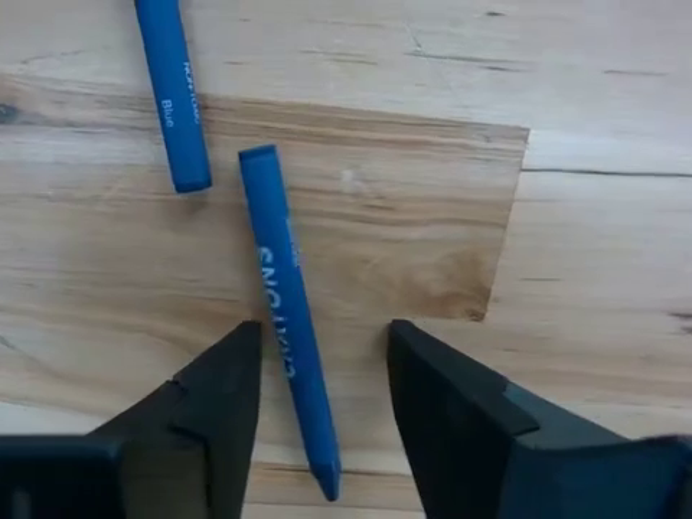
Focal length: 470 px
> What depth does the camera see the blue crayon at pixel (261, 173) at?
~8.8 cm
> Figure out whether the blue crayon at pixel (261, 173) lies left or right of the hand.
Left
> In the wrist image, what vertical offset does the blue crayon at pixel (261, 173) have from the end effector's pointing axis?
Up: 4.1 cm
